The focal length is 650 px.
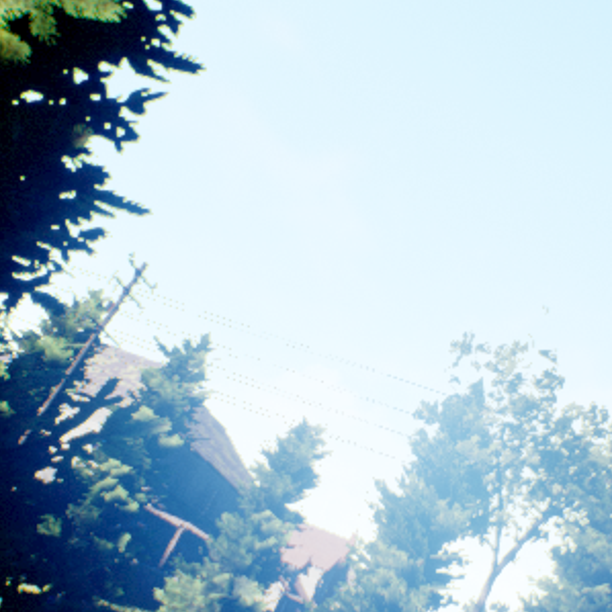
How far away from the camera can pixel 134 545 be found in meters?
23.1

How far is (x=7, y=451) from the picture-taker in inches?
107

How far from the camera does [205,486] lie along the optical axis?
37.8 m

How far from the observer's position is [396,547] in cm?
2044

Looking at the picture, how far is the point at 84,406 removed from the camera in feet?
9.68

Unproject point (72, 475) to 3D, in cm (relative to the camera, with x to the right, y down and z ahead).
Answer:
(-88, 68, 267)

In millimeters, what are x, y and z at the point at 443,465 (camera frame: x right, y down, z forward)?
(4635, 5448, 21064)

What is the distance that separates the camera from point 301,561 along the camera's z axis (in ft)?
186

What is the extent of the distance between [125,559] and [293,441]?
7.86 metres

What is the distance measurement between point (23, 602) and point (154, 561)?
34298 millimetres

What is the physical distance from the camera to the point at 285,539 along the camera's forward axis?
21.6m

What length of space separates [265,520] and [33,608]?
19716 mm

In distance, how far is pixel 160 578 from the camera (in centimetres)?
2900

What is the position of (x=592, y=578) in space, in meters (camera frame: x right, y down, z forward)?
(8.90, 8.53, 18.36)

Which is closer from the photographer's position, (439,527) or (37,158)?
(37,158)

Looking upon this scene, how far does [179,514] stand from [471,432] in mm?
17985

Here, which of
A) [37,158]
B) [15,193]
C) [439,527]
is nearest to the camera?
[37,158]

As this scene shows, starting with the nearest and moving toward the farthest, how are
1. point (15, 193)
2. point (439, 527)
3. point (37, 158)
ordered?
point (37, 158), point (15, 193), point (439, 527)

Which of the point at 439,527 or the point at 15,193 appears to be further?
the point at 439,527

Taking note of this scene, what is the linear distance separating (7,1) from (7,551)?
2.48 meters

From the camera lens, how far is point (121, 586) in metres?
23.4

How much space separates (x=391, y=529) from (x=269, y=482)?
15.2ft
